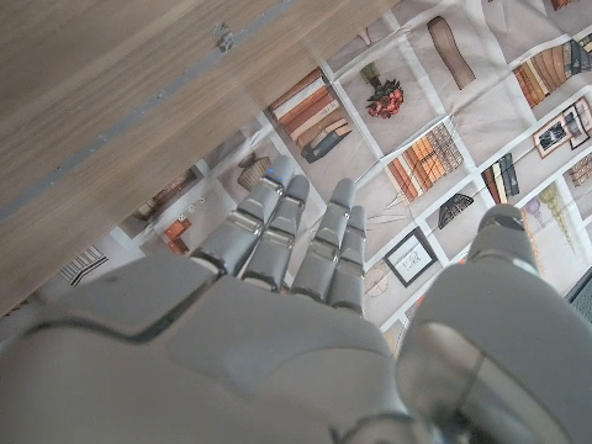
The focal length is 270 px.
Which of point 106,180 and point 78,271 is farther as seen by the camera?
point 78,271

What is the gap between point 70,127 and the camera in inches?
10.07

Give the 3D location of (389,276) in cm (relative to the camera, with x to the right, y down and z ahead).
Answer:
(22.7, 12.3, 62.9)

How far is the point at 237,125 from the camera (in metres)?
0.54

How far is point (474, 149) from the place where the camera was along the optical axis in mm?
627

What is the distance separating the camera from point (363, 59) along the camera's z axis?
59.8 centimetres

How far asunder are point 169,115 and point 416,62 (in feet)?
1.79

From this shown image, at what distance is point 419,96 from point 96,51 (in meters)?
0.61

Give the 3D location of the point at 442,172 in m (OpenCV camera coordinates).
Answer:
(0.359, -0.113, 0.625)

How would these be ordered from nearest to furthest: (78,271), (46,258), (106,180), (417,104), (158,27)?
(158,27)
(106,180)
(46,258)
(78,271)
(417,104)

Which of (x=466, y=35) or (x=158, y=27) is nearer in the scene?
(x=158, y=27)

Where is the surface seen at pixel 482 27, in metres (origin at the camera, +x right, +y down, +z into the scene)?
(0.461, -0.442, 0.624)

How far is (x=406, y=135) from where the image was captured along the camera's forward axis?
0.61 metres

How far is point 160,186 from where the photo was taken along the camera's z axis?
0.53 metres

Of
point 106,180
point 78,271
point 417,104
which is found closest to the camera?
point 106,180

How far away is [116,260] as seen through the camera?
0.58 metres

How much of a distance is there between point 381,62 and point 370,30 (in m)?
0.07

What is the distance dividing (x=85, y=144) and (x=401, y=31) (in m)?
0.63

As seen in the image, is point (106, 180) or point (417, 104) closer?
point (106, 180)

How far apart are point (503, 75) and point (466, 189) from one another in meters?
0.28

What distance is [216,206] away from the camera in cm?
58.9

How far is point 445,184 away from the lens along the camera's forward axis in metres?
0.63

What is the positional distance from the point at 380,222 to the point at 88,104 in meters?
0.53
